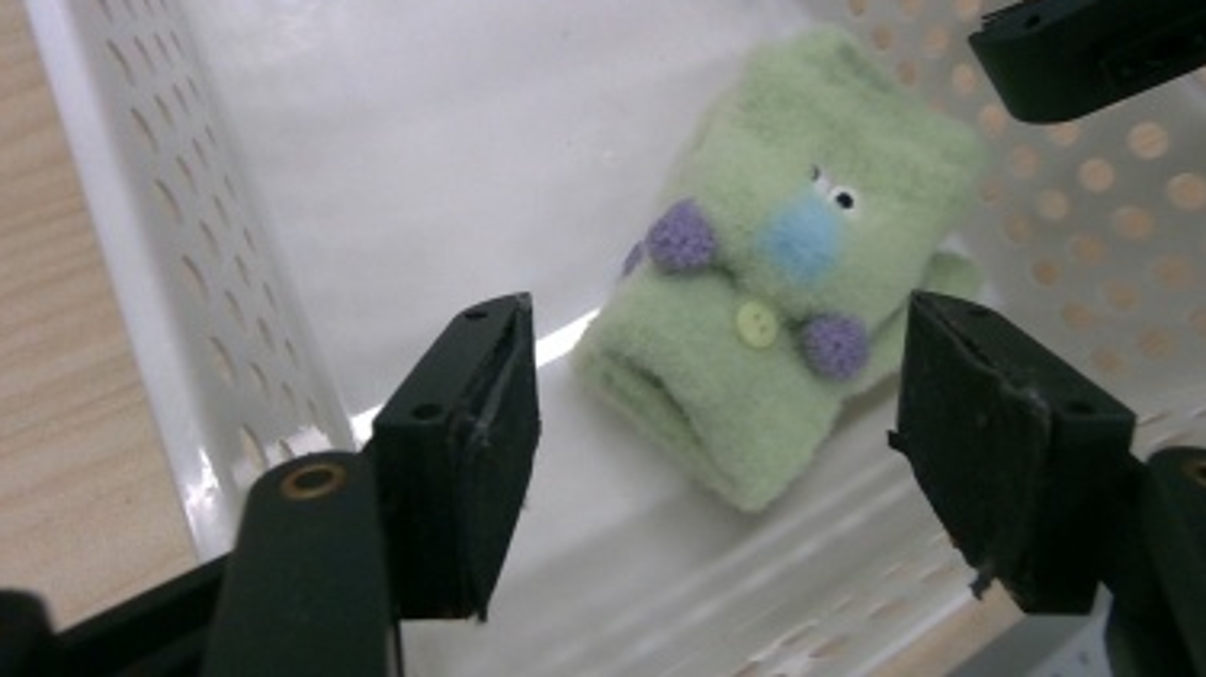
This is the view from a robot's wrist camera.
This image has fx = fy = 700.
Which edge of the photo, left or right, is the white perforated basket at (386, 94) farther from?

right

Which vertical edge of the frame is not the closest one to the white perforated basket at (386, 94), left or right?

right

